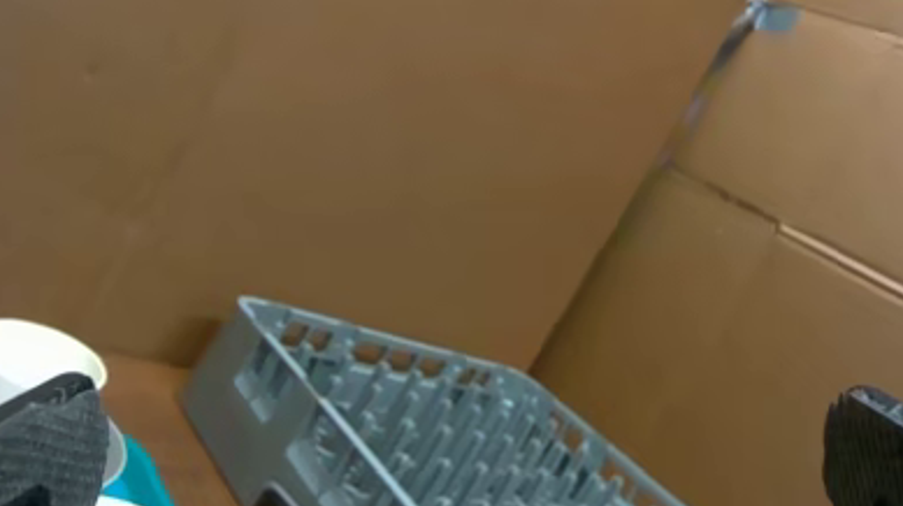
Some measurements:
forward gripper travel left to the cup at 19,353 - 25.7cm
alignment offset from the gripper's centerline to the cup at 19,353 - 25.4cm left; 21.8cm down
